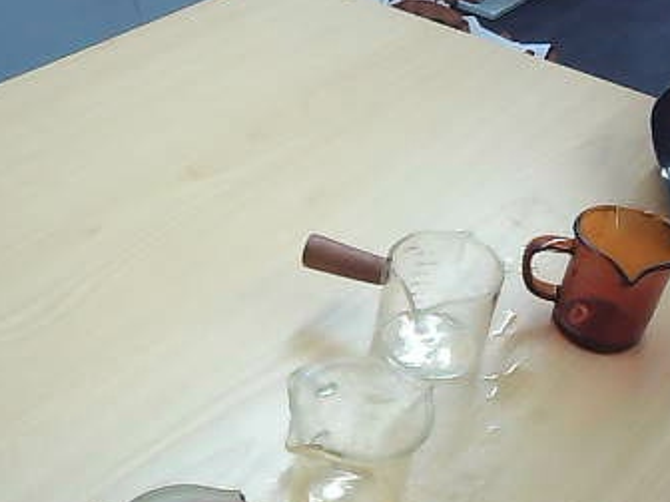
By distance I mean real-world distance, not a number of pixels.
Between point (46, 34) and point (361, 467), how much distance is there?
1947 millimetres

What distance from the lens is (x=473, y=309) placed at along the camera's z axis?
46.4 centimetres

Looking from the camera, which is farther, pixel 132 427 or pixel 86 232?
pixel 86 232

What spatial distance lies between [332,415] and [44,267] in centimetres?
21.3

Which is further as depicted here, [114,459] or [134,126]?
[134,126]

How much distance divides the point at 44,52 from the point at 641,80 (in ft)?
5.26

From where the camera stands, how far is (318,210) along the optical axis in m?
0.60

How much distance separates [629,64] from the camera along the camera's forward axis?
8.958 ft

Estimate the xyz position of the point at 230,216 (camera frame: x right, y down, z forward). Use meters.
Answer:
(-0.067, -0.022, 0.581)

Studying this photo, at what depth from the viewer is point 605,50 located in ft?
9.18

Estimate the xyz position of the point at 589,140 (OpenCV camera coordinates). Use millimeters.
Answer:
(187, -81, 704)

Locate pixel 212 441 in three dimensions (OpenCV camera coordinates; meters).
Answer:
(-0.059, 0.092, 0.427)

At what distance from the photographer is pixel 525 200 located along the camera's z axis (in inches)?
24.81

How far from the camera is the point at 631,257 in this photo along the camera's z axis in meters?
0.49

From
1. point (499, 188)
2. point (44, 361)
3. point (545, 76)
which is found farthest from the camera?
point (545, 76)

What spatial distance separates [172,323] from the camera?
1.616 feet

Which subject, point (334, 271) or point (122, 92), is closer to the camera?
point (334, 271)

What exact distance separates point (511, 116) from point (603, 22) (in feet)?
7.87

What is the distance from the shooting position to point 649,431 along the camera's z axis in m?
0.46

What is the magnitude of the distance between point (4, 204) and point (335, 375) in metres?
0.28

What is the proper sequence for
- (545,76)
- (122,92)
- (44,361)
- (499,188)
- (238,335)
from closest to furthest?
(44,361) < (238,335) < (499,188) < (122,92) < (545,76)

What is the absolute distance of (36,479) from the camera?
15.61 inches

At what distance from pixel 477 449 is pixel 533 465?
0.03 m
